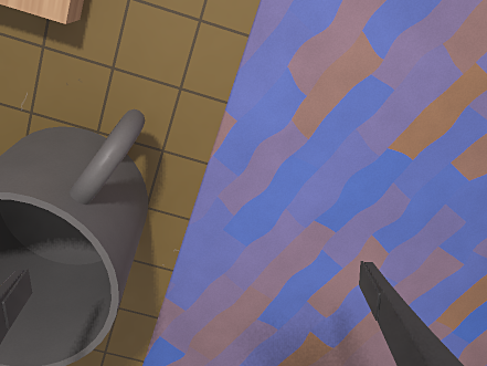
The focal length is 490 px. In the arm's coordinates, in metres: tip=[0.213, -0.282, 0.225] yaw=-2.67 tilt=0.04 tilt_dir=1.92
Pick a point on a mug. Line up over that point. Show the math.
Mug: at (38, 242)
Spot straight below the gripper: (207, 143)
Error right in the picture ≈ -0.100 m
Error up in the picture ≈ -0.058 m
Picture right, in the arm's axes = (cos(yaw), sin(yaw)) = (cos(-2.67), sin(-2.67)) = (-0.891, -0.454)
Picture up, in the arm's axes = (-sin(yaw), cos(yaw)) = (0.454, -0.891)
Move = error right × picture right + error up × picture up = -0.100 × (-0.891, -0.454) + (-0.058) × (0.454, -0.891) = (0.063, 0.097) m
Goal = tip + move = (0.213, -0.282) + (0.063, 0.097) = (0.276, -0.185) m
Length of the move = √(0.063² + 0.097²) = 0.116 m
Lined up before moving (within 0.02 m)? 0.116 ≥ 0.02, so no
